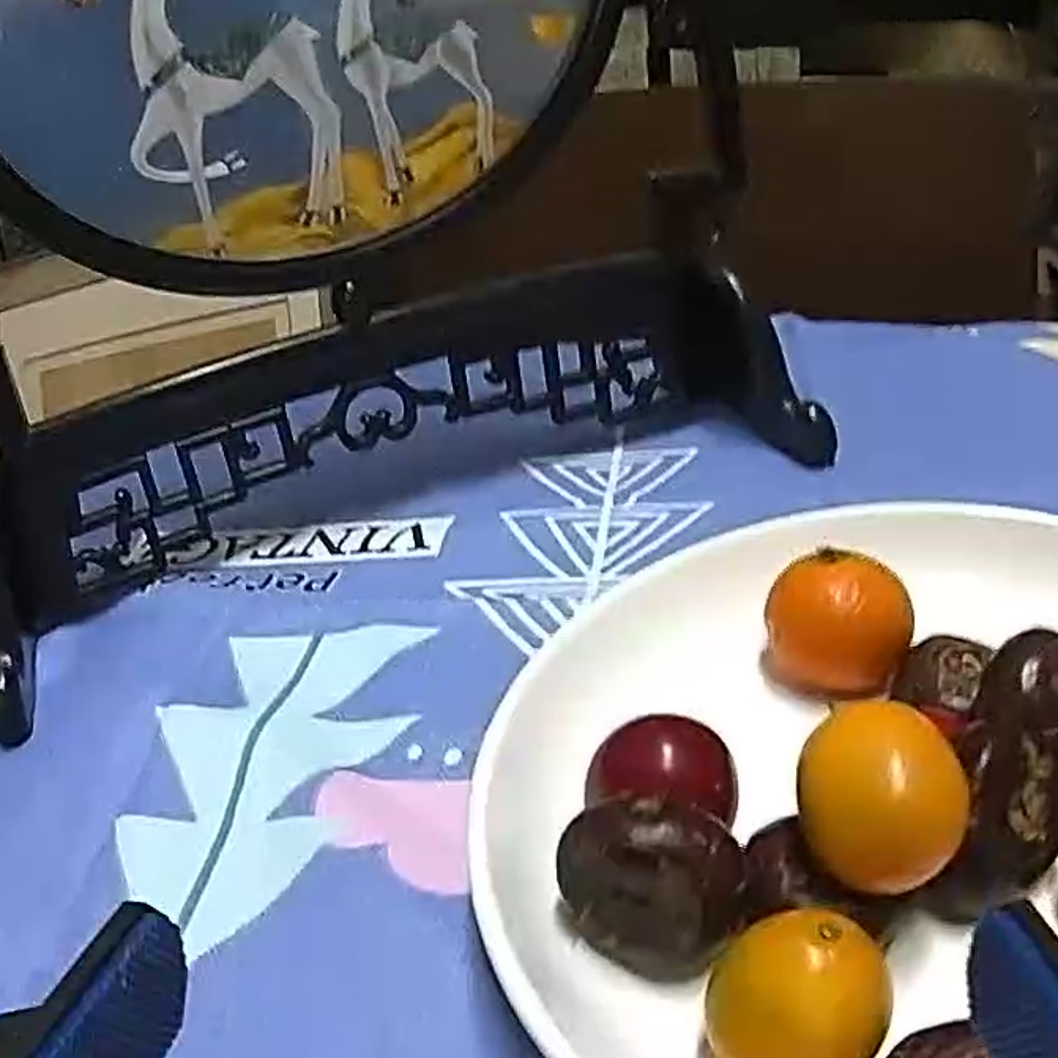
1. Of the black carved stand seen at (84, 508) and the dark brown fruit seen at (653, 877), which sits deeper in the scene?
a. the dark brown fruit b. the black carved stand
b
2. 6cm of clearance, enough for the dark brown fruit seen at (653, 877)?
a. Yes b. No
a
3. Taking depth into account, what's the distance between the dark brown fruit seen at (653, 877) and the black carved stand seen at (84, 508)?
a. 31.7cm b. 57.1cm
a
